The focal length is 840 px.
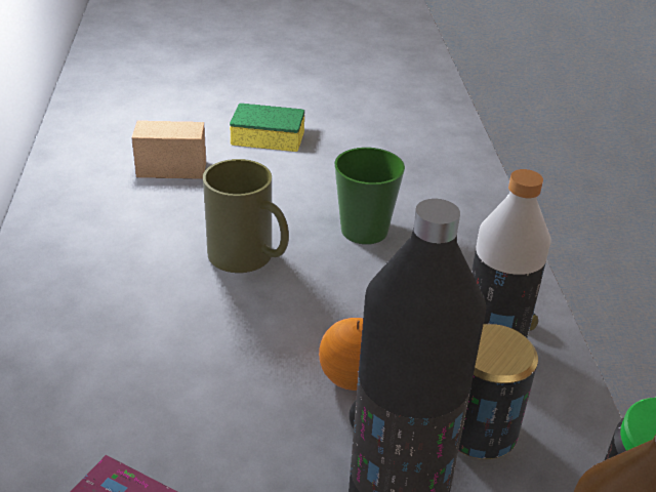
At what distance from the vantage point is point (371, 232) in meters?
1.037

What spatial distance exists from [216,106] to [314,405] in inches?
25.30

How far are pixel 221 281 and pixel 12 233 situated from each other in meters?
0.277

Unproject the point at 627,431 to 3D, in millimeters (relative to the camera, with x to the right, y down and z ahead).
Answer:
(225, 139, 628)

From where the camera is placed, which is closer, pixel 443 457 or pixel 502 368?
pixel 443 457

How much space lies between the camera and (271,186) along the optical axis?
3.154 ft

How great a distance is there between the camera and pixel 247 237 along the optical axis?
968 millimetres

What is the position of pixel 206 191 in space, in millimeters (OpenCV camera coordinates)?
(-137, -62, 949)

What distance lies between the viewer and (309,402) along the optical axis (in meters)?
0.838

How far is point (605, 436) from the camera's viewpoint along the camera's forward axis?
32.15 inches

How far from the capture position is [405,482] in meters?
0.667

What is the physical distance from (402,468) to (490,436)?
0.456 feet

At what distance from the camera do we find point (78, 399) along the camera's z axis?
830 mm

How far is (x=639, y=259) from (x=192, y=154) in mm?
1577

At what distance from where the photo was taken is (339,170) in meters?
1.036

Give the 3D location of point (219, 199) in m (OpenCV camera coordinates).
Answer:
(-0.120, -0.052, 0.938)

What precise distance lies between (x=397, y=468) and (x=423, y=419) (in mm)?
61

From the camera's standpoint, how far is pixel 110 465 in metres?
0.752

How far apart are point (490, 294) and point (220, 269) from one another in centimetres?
33.5
